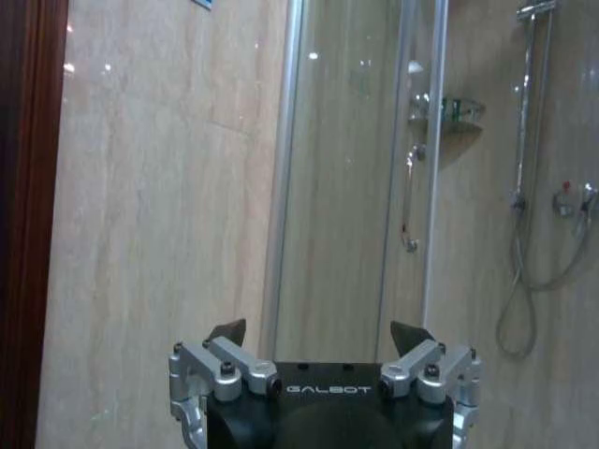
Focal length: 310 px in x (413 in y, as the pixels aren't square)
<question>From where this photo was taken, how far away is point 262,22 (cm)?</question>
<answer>82.0</answer>
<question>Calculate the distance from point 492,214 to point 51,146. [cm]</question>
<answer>132.2</answer>
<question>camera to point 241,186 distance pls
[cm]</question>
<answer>80.5</answer>
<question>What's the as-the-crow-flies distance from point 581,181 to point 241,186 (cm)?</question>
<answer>104.6</answer>
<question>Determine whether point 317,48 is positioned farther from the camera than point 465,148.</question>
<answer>No.</answer>
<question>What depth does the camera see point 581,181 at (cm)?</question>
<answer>95.1</answer>
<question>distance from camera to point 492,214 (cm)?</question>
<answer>114.9</answer>
